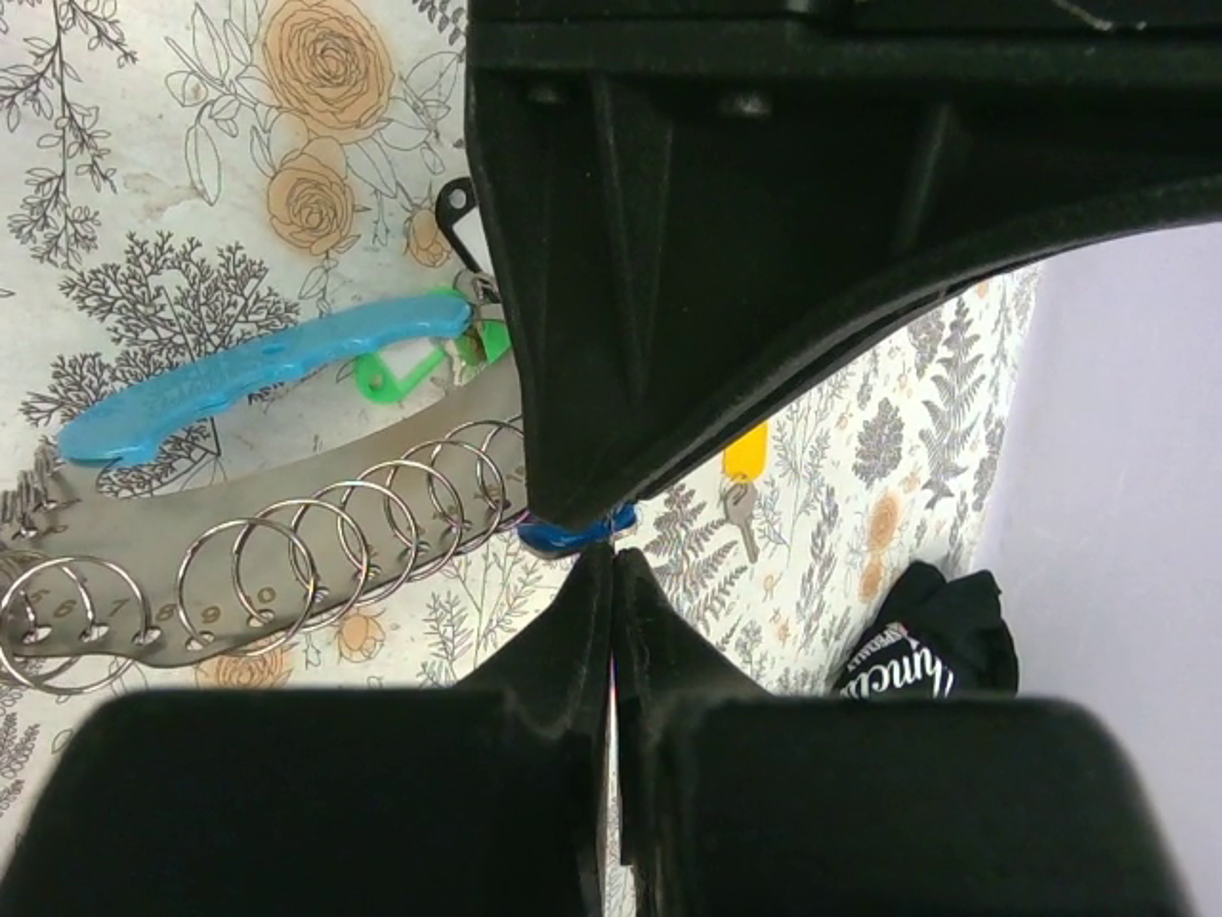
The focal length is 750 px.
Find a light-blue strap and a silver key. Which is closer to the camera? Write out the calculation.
Light-blue strap: pixel (125, 428), depth ≈ 18.4 cm
Silver key: pixel (739, 495), depth ≈ 39.3 cm
Comparison: 18.4 < 39.3
Closer: light-blue strap
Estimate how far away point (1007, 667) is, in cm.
56.9
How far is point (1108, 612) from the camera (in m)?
0.586
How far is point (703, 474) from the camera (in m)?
0.371
